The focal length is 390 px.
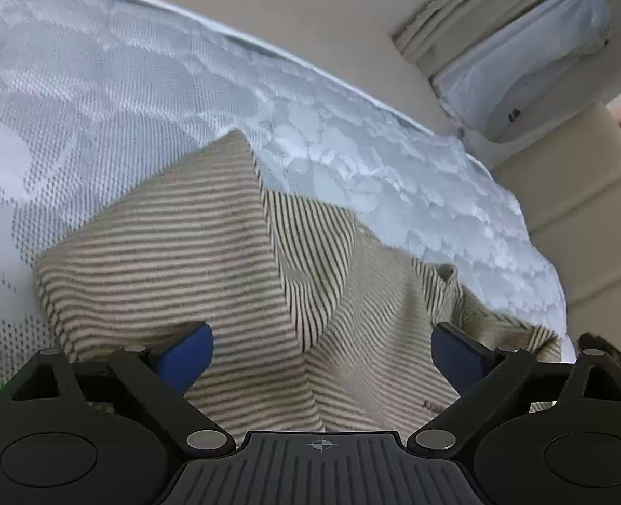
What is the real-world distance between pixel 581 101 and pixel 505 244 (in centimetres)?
104.6

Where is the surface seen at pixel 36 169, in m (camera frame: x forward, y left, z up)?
(0.149, 0.131, 0.038)

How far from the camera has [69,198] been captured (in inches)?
6.18

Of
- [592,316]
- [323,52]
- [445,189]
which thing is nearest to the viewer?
[445,189]

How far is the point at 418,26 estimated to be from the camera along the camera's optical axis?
4.084 ft

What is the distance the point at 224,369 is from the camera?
14.2 centimetres

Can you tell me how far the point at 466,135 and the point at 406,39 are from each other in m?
0.437

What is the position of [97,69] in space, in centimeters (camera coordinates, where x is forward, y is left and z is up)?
(19.7, 13.4, 11.2)

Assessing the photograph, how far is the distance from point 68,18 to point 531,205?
2.871 ft

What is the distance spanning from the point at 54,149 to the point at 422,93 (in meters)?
1.272

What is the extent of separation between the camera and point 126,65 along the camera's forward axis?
0.216 m

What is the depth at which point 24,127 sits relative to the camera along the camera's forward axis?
0.150 m

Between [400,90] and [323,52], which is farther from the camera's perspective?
[400,90]

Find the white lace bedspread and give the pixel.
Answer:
(59, 108)

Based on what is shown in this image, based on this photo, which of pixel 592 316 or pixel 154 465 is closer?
pixel 154 465

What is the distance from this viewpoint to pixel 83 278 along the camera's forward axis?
0.124 metres

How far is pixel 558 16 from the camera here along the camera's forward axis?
101.9 cm

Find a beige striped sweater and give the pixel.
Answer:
(225, 275)

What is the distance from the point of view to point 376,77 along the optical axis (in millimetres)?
944
